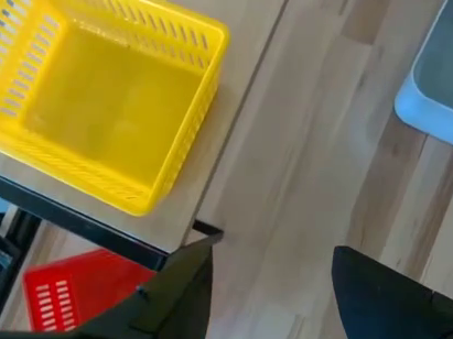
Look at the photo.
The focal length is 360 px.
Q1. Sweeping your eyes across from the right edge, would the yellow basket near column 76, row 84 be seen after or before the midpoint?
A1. after

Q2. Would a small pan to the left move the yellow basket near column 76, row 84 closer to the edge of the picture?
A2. no

